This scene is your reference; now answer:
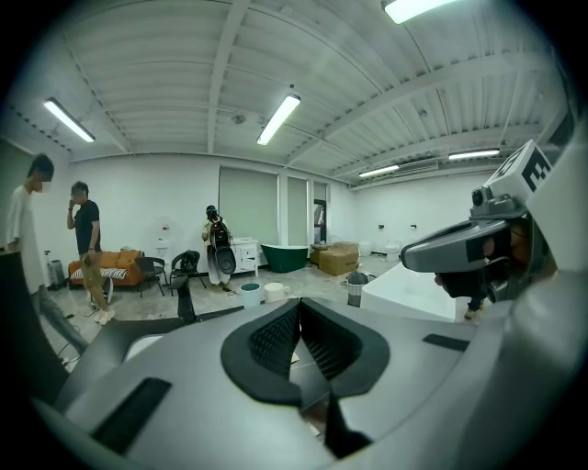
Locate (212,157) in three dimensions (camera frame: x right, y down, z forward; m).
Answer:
(-1.910, -1.717, 2.681)

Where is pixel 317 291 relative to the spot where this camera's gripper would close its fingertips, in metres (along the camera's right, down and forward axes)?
(0.346, 0.936, 2.080)

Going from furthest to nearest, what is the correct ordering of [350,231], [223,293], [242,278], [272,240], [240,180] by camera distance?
[350,231] → [272,240] → [240,180] → [242,278] → [223,293]

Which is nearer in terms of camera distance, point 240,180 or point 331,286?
point 331,286

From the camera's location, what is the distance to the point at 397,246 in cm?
364.6

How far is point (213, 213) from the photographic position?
219.2 cm

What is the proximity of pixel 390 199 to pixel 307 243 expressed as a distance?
3.162 metres

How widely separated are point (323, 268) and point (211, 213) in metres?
2.603

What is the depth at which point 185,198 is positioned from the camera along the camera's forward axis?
2.425 meters

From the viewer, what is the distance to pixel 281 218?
3.654 metres

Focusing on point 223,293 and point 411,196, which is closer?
point 223,293

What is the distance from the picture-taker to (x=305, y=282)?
101.30 inches

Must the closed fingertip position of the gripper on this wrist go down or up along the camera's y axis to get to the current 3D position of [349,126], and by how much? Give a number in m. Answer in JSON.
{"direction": "up", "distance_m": 1.738}

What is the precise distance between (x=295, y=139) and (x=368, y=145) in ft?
5.344

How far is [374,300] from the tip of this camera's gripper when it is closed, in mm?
1193

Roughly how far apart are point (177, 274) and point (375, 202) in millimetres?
5750

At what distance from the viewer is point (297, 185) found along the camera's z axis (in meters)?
4.013

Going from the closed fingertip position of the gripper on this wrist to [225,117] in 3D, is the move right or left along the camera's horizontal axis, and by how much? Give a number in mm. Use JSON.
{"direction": "left", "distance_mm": 1152}

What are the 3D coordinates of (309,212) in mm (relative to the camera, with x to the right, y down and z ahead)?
(403, -608, 4244)

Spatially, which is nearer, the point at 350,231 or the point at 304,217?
the point at 304,217

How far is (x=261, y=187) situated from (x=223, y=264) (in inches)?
86.45

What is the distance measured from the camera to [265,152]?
10.196 ft

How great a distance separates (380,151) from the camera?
108.91 inches

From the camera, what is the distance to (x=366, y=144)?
2.571m

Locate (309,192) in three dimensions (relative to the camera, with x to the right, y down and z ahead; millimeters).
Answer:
(405, -1240, 4207)

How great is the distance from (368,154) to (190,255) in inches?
173.45

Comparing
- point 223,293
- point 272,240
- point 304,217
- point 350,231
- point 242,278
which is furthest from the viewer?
point 350,231
